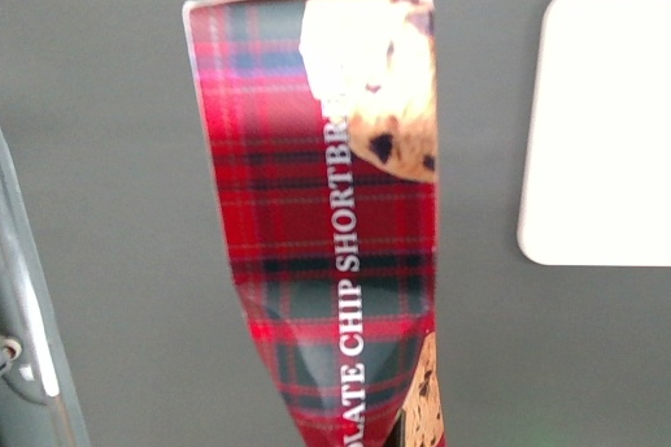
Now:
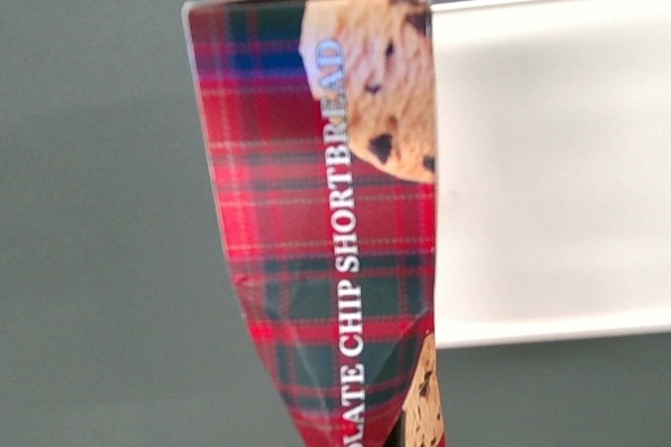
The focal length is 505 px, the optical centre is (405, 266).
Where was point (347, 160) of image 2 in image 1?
moved
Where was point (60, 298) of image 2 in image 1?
hidden
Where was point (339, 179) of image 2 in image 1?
moved
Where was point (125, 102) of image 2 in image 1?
hidden
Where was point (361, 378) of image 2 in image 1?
moved
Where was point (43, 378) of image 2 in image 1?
[187, 293]
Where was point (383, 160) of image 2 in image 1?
moved
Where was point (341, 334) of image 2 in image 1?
moved
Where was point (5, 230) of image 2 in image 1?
hidden
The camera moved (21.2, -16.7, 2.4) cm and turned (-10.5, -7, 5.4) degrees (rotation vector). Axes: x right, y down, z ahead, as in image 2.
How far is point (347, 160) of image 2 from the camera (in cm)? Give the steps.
Same point in image 1: it moved, so can't triangulate
Estimated depth: about 8.3 cm
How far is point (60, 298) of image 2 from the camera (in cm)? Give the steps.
Same point in image 1: hidden, so can't triangulate
Estimated depth: about 46.1 cm
